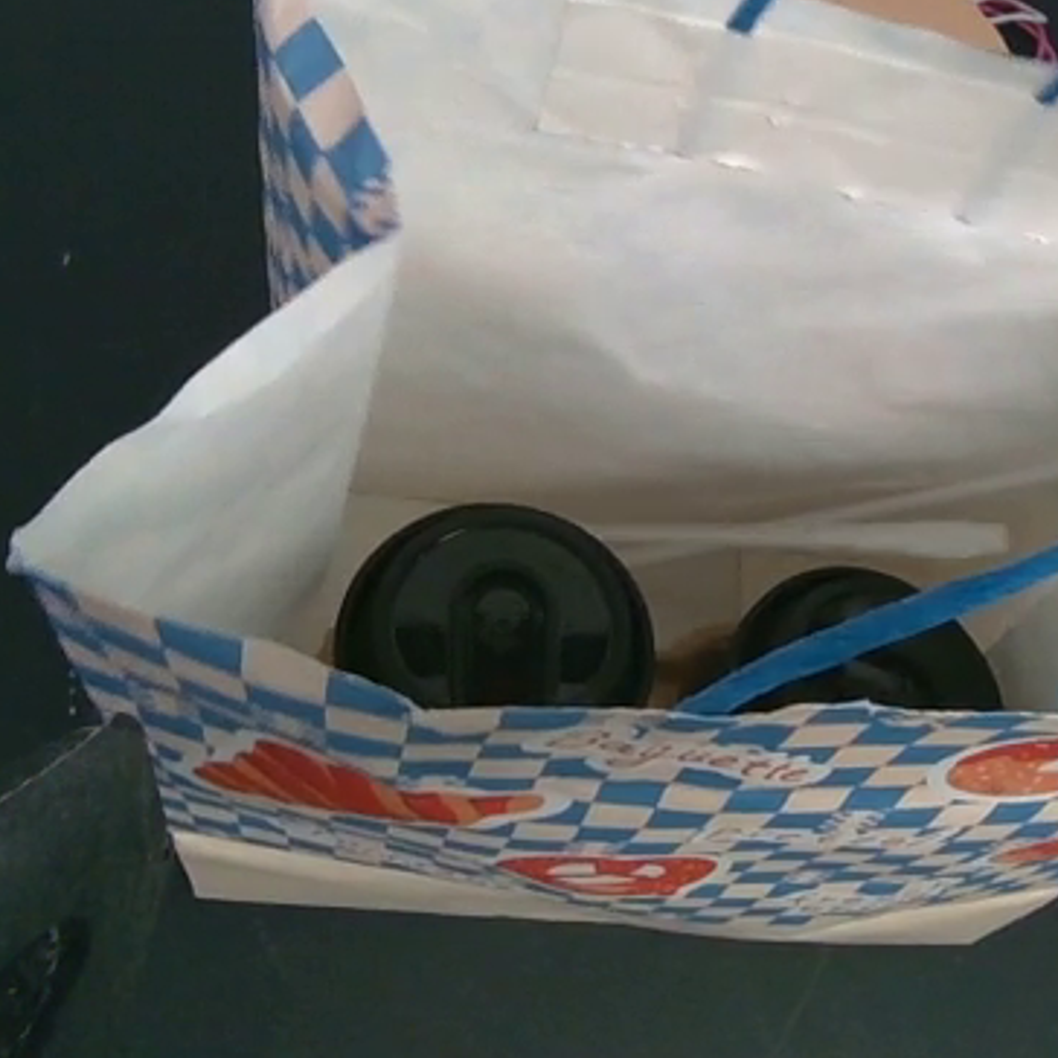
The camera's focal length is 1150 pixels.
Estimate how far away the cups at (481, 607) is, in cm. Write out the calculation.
True size ≈ 8.4 cm
Edge pixels: (341, 607), (646, 607)
Size in the image = 646 - 341 = 305 px
Depth = focal length × true size / size in the image = 1150 × 8.4 / 305 = 31.7 cm
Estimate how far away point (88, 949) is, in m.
0.084
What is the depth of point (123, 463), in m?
0.158
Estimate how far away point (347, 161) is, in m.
0.198
